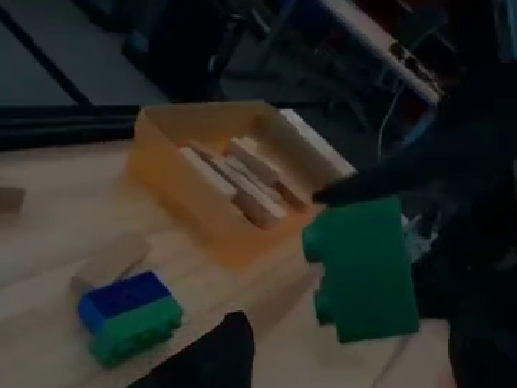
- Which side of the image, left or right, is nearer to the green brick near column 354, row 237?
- right
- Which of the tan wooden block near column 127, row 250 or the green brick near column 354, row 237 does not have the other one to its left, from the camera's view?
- the tan wooden block
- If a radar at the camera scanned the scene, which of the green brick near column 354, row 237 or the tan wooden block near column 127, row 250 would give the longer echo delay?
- the tan wooden block
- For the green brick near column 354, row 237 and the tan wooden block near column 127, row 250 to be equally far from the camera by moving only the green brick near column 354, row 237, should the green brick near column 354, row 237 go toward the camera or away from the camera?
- away from the camera
